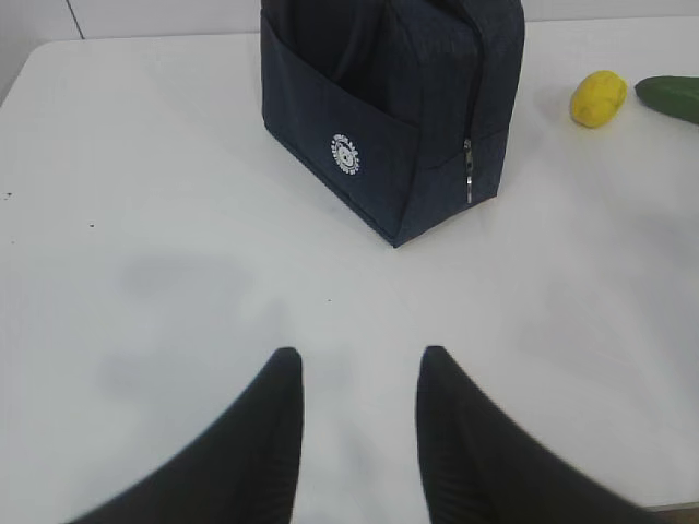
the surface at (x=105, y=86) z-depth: 587 mm
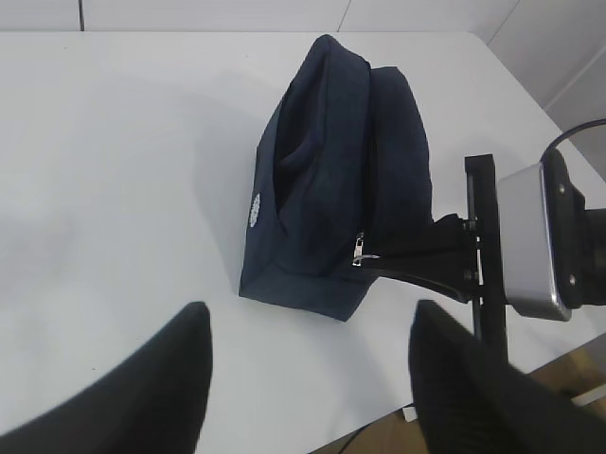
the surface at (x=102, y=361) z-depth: 396 mm
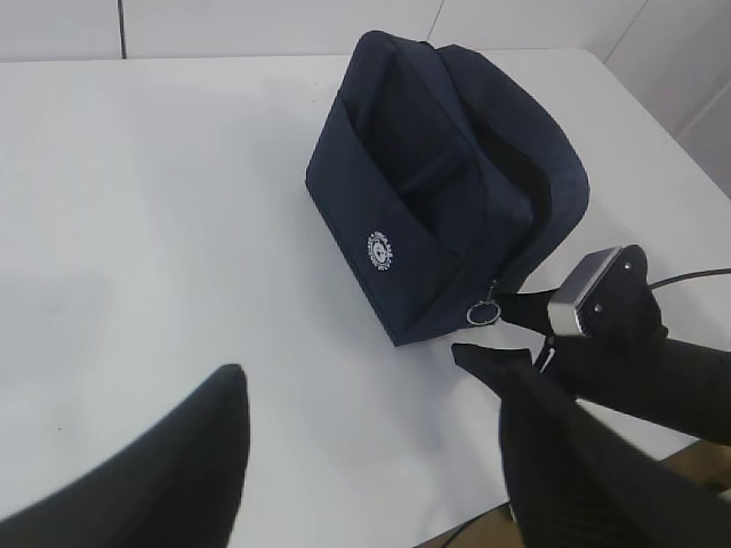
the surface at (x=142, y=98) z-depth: 595 mm
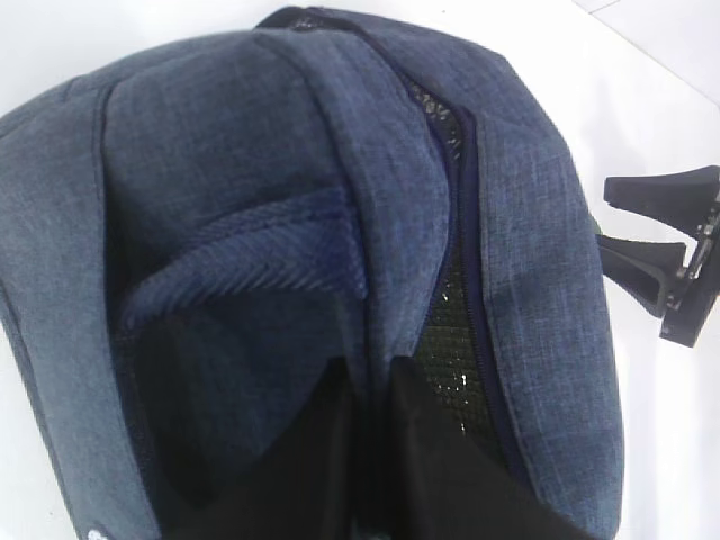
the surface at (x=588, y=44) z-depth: 523 mm
